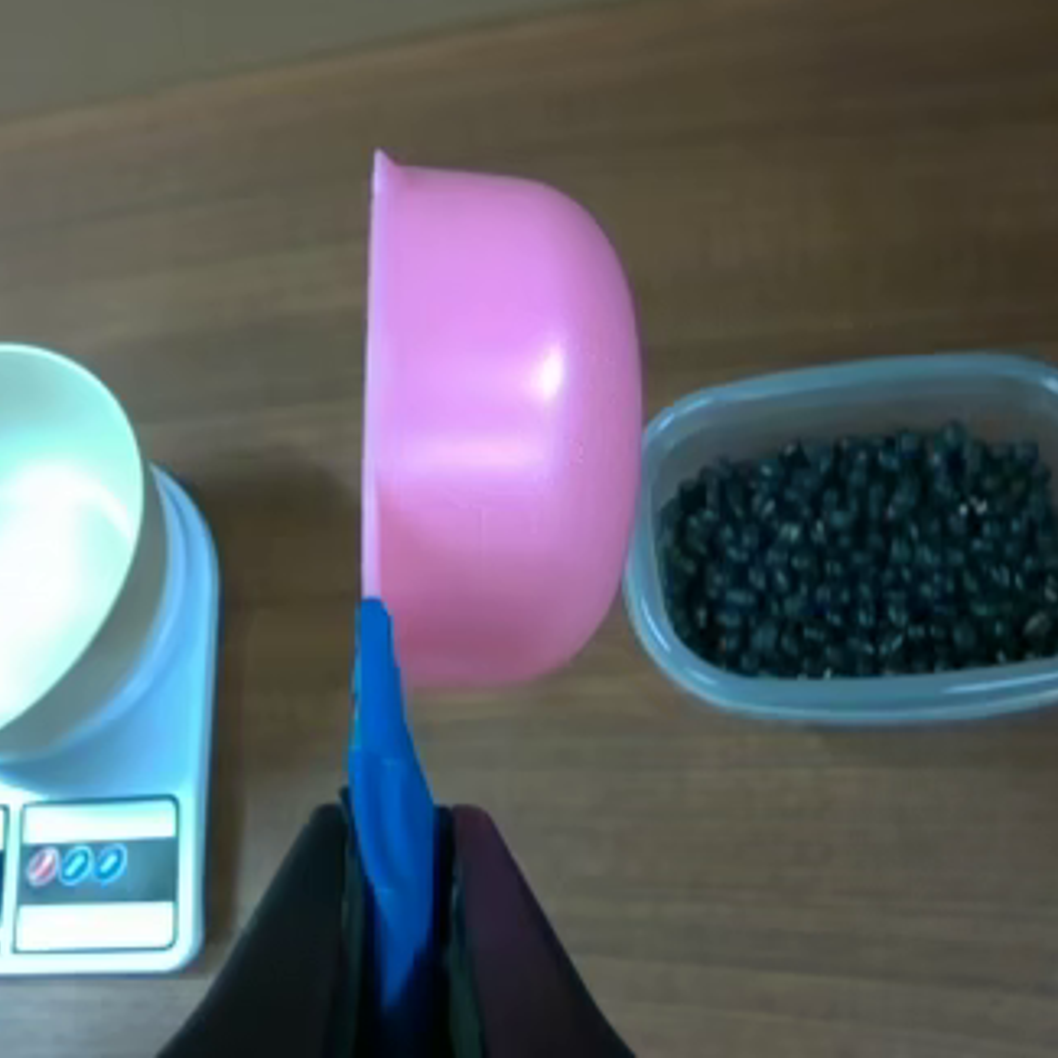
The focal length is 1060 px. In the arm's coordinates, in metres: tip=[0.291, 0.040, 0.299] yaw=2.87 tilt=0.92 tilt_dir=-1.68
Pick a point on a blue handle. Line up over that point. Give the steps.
Blue handle: at (398, 782)
Going straight down, the gripper lands at: (587, 974)
Offset right in the image ≈ 0.003 m
Offset up in the image ≈ 0.004 m
Image right, in the arm's axes = (cos(yaw), sin(yaw)) = (cos(2.87), sin(2.87)) = (-0.963, 0.268)
Image up, in the arm's axes = (-sin(yaw), cos(yaw)) = (-0.268, -0.963)
Move = offset right × image right + offset up × image up = 0.003 × (-0.963, 0.268) + 0.004 × (-0.268, -0.963) = (-0.004, -0.003) m
Goal = tip + move = (0.291, 0.040) + (-0.004, -0.003) = (0.287, 0.037) m
Distance to move = √((-0.004)² + (-0.003)²) = 0.005 m
Lined up already (within 0.02 m)? 0.005 < 0.02, so yes
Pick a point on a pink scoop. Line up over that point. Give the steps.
Pink scoop: at (496, 424)
Going straight down, the gripper lands at: (587, 974)
Offset right in the image ≈ 0.010 m, ignoring height (the point only appears left of the landing spot because of the viewpoint)
Offset up in the image ≈ 0.043 m
Image right, in the arm's axes = (cos(yaw), sin(yaw)) = (cos(2.87), sin(2.87)) = (-0.963, 0.268)
Image up, in the arm's axes = (-sin(yaw), cos(yaw)) = (-0.268, -0.963)
Move = offset right × image right + offset up × image up = 0.010 × (-0.963, 0.268) + 0.043 × (-0.268, -0.963) = (-0.021, -0.039) m
Goal = tip + move = (0.291, 0.040) + (-0.021, -0.039) = (0.270, 0.001) m
Distance to move = √((-0.021)² + (-0.039)²) = 0.044 m
Lined up already (within 0.02 m)? 0.044 ≥ 0.02, so no
